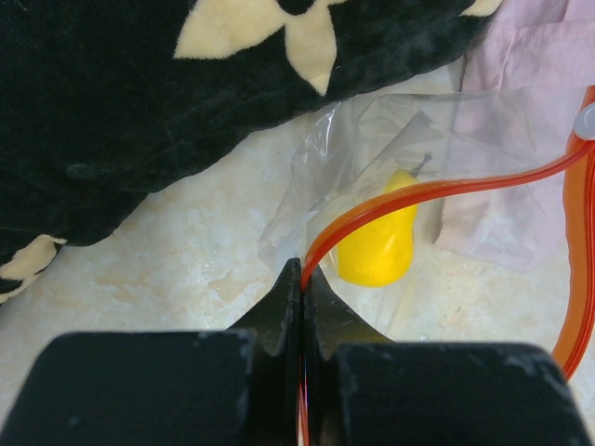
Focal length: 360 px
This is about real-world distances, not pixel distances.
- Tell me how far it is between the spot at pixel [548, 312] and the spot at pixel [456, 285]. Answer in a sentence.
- A string stretched from the spot at pixel [548, 312] to the spot at pixel [456, 285] would measure 92 millimeters.
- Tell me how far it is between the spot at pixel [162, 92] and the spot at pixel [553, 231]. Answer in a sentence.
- A string stretched from the spot at pixel [162, 92] to the spot at pixel [553, 231] would measure 344 millimeters.
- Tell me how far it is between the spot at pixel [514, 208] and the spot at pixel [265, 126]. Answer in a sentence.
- A string stretched from the spot at pixel [514, 208] to the spot at pixel [265, 126] would measure 238 millimeters.
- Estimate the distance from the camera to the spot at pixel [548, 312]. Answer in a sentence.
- The depth of the spot at pixel [548, 312] is 346 millimeters.
